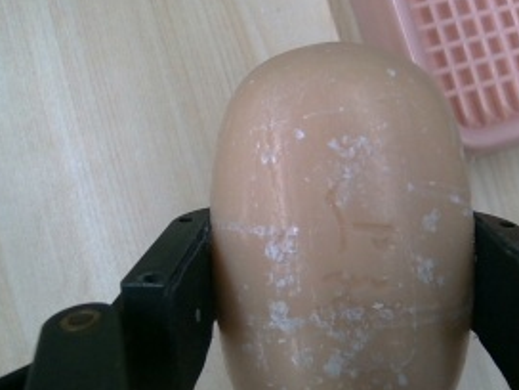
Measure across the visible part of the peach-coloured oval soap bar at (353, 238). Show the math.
Physical span ≈ 4.8 cm
Opposite edges: (214, 238), (472, 238)
Apparent span = 472 − 214 = 258 px
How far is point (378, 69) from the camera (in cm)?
7.4
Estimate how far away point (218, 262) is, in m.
0.078
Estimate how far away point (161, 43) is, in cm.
17.5
